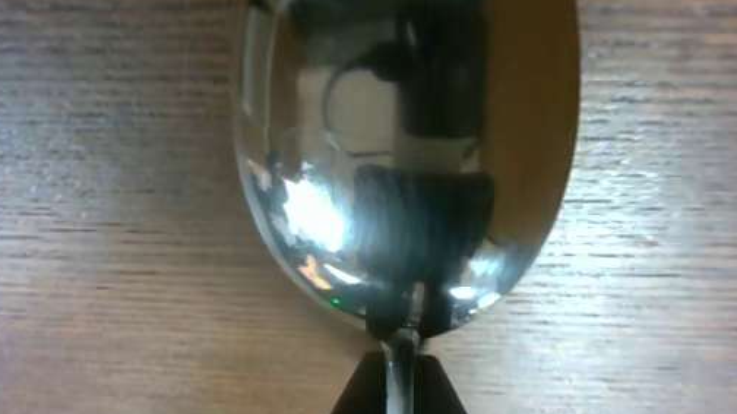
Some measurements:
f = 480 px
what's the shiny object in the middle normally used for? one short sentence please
it's used for scooping, stirring or eating food.
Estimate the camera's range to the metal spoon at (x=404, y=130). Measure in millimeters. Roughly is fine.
It's roughly 63 millimeters from the lens.
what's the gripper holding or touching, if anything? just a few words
the handle of a metal spoon
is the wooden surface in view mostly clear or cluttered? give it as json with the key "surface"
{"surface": "clear"}
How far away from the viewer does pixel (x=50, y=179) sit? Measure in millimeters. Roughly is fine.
Depth: 82 millimeters.
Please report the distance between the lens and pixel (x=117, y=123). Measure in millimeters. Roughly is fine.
74 millimeters.
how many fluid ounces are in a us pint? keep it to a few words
16 us fluid ounces
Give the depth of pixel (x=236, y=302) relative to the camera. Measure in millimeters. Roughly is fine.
Around 95 millimeters.
